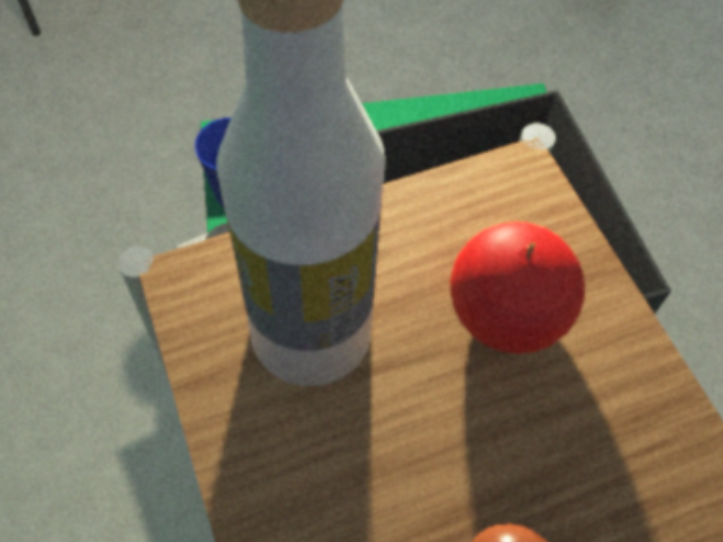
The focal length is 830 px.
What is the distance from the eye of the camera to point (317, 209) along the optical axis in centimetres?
27.6

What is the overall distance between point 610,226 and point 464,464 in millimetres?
686

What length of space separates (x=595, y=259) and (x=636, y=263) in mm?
564

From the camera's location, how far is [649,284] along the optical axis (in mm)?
952

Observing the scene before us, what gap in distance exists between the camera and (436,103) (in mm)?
1270

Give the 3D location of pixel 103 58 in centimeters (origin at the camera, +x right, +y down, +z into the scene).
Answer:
(-74.2, -61.1, 233.2)

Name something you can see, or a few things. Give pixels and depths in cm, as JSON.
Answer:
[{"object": "bottle", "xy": [300, 155], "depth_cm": 26.1}]

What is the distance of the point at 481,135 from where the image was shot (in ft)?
3.57

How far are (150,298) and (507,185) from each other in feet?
0.66

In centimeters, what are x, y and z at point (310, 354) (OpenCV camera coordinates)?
(-2.3, 3.7, 36.9)

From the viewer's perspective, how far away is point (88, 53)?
2.34 m

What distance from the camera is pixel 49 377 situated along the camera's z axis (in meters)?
1.85

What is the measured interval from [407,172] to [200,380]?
748 mm

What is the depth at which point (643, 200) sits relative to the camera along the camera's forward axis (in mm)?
2128

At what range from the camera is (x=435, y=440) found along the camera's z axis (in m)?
0.39
